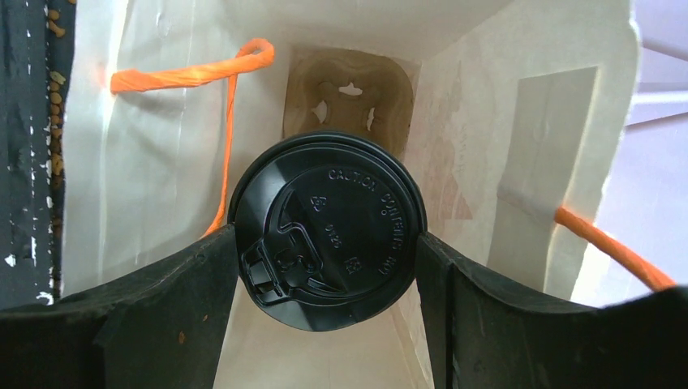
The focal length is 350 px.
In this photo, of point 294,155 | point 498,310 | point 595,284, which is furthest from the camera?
point 595,284

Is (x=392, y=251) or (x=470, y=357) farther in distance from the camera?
(x=392, y=251)

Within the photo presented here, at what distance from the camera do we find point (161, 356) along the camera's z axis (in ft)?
0.276

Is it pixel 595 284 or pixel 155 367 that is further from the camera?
pixel 595 284

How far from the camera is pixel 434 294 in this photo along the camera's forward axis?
0.369 ft

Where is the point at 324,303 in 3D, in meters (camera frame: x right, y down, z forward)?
(-0.007, 0.046, 0.145)

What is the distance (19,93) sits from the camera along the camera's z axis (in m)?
0.210

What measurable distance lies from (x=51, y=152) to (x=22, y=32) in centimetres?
7.3

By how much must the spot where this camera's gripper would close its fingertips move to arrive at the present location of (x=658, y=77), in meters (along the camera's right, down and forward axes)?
(0.384, -0.155, 0.261)

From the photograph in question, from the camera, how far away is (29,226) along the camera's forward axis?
0.227 meters

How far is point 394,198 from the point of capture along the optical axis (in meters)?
0.139

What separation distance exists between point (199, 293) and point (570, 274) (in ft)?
0.407

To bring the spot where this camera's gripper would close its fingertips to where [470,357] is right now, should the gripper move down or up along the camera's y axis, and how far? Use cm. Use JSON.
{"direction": "down", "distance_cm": 2.1}

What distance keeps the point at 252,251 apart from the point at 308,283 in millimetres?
26

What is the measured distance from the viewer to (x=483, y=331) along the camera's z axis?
0.244ft

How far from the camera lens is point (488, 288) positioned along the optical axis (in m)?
0.082

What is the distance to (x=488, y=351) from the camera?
0.071 m

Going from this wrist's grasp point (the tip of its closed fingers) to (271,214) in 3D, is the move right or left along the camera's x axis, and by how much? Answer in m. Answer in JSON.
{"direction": "left", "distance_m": 0.022}

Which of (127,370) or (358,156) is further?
(358,156)

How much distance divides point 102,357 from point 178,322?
0.096ft

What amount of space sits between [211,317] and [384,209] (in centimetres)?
7.4

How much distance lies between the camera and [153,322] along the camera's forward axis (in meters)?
0.081

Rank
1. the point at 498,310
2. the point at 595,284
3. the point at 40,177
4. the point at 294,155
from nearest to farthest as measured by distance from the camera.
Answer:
the point at 498,310 → the point at 294,155 → the point at 40,177 → the point at 595,284

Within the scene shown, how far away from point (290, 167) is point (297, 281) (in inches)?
1.83

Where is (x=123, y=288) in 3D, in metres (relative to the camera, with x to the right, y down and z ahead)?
(-0.052, 0.023, 0.082)

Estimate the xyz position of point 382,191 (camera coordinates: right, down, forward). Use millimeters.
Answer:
(17, 0, 139)

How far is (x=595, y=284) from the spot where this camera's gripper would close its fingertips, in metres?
0.381
